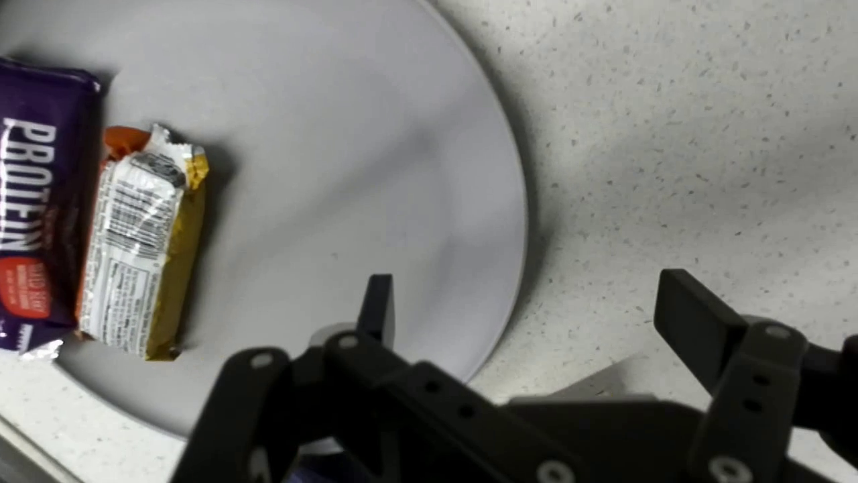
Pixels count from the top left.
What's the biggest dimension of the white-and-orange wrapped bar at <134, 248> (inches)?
4.4 inches
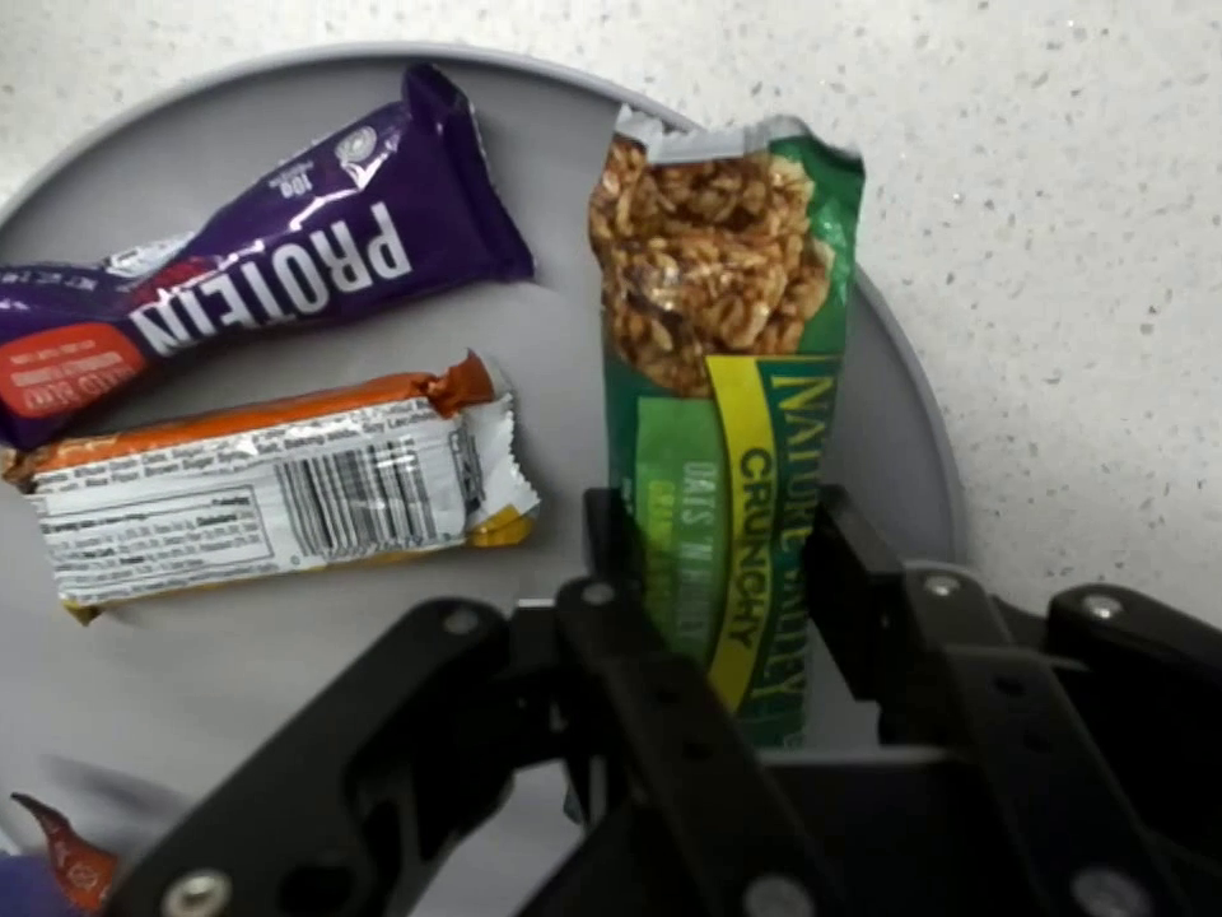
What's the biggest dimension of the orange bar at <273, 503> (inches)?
4.4 inches
